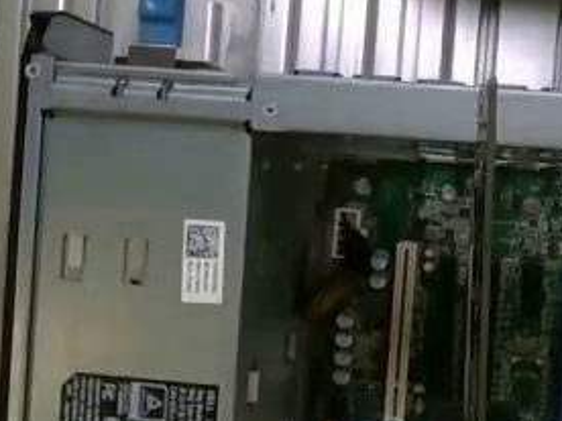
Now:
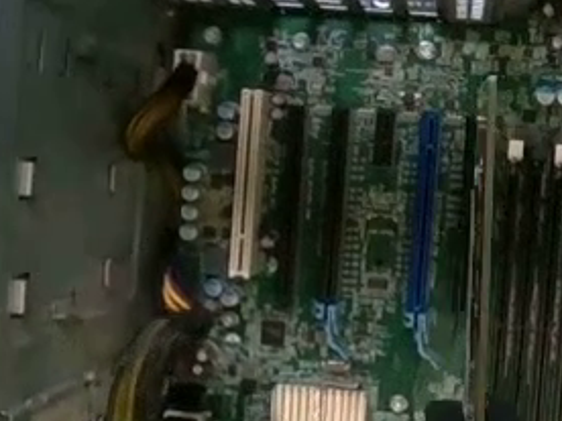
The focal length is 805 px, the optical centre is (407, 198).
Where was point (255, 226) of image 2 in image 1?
[406, 372]
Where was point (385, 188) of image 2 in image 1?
[530, 333]
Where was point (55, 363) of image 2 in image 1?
out of view
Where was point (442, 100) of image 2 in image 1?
out of view
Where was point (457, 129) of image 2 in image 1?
out of view
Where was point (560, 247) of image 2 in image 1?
out of view
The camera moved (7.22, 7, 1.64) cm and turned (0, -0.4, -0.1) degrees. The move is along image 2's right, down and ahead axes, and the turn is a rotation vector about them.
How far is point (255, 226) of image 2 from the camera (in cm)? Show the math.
Same point in image 1: (406, 372)
Lens distortion: small
Without the rotation = (406, 372) rotated by (0, 0.4, 0.1) degrees = (411, 372)
Shift in x = 411 - 255 = 156 px
Pixels from centre = 411 - 407 = 4 px
Depth = (focal length * move right - pixels from centre * move ahead) / shift = (805 * 7.22 - 4 * 1.64) / 156 = (5812.1 - 6.56) / 156 = 5805.54 / 156 = 37.2 cm
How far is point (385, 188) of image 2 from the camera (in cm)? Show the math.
Same point in image 1: (530, 333)
Lens distortion: small
Without the rotation = (530, 333) rotated by (0, 0.4, 0.1) degrees = (536, 333)
Shift in x = 536 - 385 = 151 px
Pixels from centre = 536 - 407 = 129 px
Depth = (focal length * move right - pixels from centre * move ahead) / shift = (805 * 7.22 - 129 * 1.64) / 151 = (5812.1 - 211.56) / 151 = 5600.54 / 151 = 37.1 cm
